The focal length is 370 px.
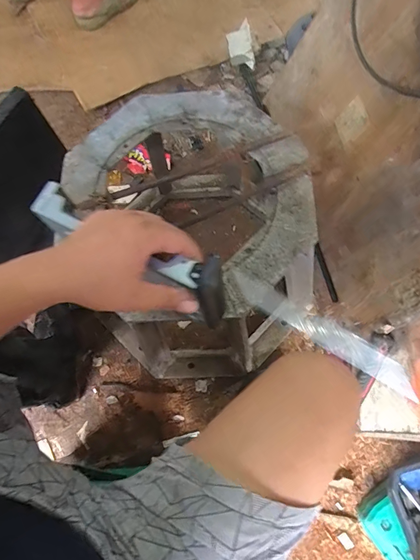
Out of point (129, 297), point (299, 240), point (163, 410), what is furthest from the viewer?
point (163, 410)

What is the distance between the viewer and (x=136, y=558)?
34.3 centimetres

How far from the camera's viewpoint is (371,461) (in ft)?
2.603

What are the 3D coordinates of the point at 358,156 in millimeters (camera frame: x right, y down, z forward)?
(296, -246, 745)

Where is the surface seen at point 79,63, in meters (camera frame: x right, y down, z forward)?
(-0.374, -0.620, 1.073)

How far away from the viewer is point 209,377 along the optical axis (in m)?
0.838

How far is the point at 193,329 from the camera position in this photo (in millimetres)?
872

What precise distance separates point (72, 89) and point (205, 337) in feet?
2.667

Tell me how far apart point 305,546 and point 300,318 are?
455 millimetres

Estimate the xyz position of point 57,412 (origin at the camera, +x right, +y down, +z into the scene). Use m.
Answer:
(-0.334, 0.289, 0.819)

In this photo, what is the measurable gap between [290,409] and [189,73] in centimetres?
105.4

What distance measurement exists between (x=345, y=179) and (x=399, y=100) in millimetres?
168

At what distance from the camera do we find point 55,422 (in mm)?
817

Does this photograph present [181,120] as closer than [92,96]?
Yes

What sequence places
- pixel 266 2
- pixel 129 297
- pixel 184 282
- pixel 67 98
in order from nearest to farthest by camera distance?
pixel 129 297 → pixel 184 282 → pixel 67 98 → pixel 266 2

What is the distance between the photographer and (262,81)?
109.9 cm

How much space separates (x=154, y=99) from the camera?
62.4 cm

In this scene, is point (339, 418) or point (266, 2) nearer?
point (339, 418)

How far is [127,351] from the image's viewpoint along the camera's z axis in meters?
0.864

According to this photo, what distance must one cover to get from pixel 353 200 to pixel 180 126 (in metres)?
0.385

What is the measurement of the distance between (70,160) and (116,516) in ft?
1.666

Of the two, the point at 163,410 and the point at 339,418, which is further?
the point at 163,410

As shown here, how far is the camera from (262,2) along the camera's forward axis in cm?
118.1
